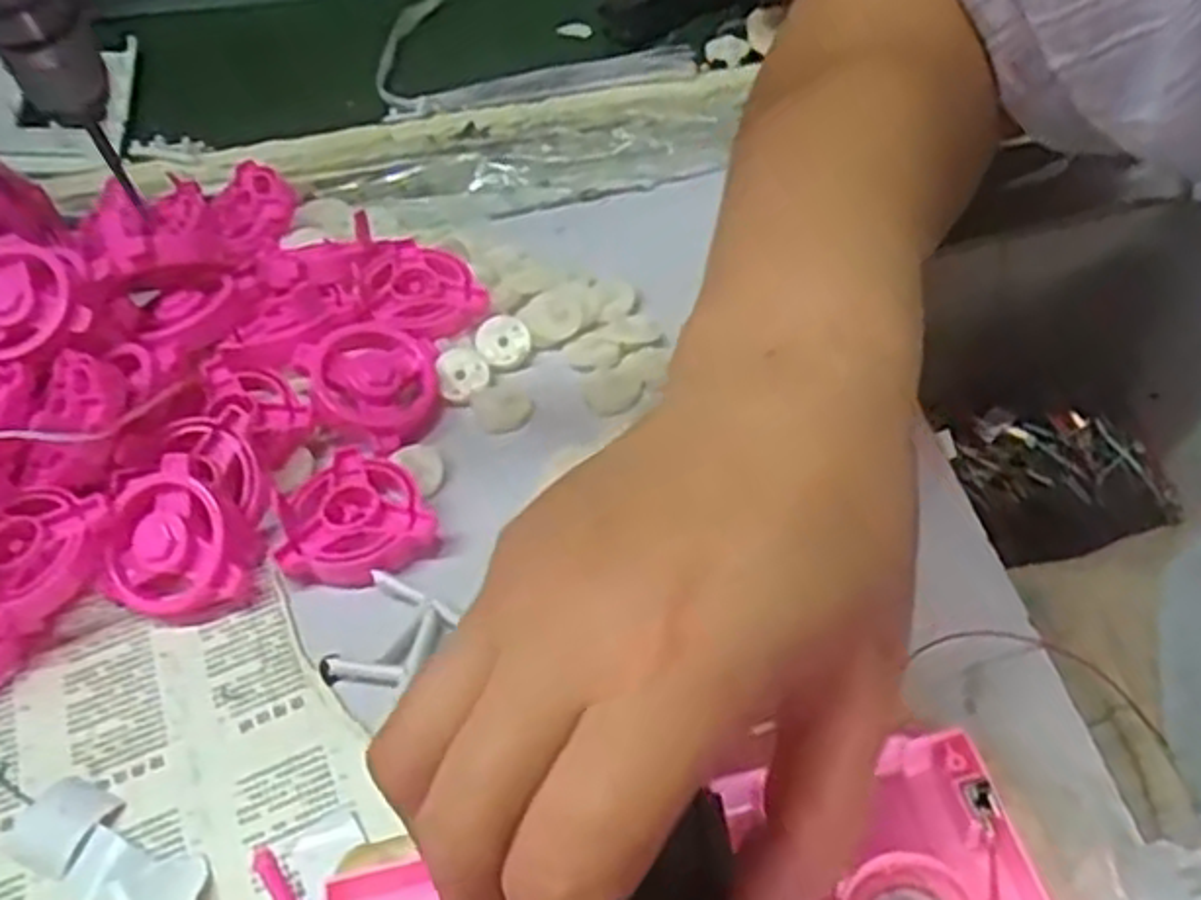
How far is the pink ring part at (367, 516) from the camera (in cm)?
39.1
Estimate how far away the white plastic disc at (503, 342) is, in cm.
45.4
